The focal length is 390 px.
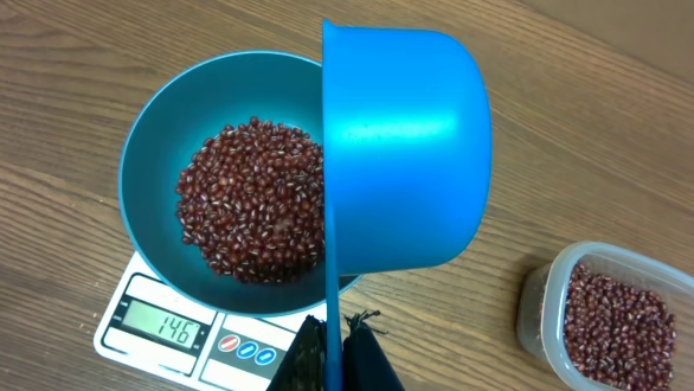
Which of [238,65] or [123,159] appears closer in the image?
[123,159]

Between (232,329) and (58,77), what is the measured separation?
25.7cm

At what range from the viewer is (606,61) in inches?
17.71

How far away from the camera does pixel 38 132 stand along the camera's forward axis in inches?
12.08

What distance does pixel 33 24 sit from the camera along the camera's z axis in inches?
12.88

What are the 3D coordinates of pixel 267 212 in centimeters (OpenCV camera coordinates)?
(-5.6, 1.2, 26.8)

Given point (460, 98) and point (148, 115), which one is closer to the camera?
point (460, 98)

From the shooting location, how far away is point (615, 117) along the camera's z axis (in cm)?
43.2

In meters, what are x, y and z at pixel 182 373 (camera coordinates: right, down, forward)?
(-0.119, 0.129, 0.274)

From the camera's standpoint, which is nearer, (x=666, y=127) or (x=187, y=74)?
(x=187, y=74)

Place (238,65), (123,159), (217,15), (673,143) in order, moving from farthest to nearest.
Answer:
(673,143) → (217,15) → (238,65) → (123,159)

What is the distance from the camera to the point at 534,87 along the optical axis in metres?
0.42

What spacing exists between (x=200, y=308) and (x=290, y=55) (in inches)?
7.52

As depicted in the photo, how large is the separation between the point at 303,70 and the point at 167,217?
135mm

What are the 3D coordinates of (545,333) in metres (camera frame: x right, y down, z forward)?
(0.147, 0.103, 0.283)

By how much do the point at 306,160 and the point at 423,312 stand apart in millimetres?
167

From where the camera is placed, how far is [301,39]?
1.233ft

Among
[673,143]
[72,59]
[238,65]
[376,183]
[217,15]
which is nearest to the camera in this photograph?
[376,183]

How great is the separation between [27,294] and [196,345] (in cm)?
13.0

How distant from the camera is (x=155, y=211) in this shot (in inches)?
9.69

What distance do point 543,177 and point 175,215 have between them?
346 millimetres

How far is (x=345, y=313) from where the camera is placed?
0.32m

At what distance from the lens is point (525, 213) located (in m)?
0.38
